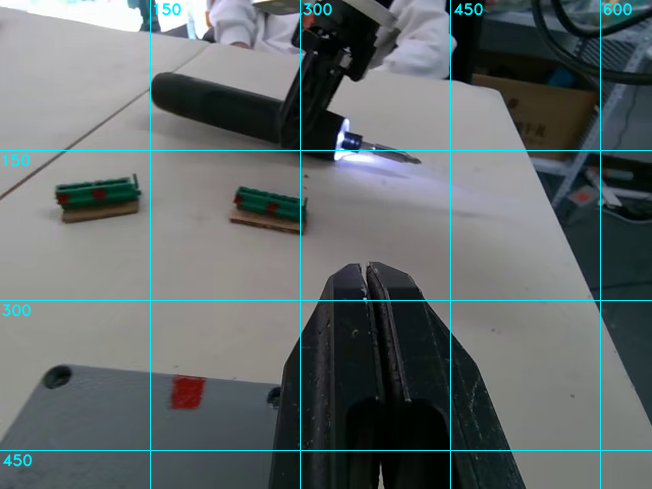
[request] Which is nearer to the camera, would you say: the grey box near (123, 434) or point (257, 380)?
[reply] The grey box near (123, 434).
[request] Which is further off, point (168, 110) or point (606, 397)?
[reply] Point (168, 110).
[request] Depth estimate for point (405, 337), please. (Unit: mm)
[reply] Approximately 66 millimetres.
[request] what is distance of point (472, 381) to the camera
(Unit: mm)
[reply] Approximately 62 millimetres.
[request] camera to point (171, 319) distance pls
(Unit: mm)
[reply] Approximately 204 millimetres.
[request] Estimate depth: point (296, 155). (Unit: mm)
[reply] Approximately 343 millimetres.
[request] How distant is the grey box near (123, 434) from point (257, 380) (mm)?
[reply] Approximately 78 millimetres.
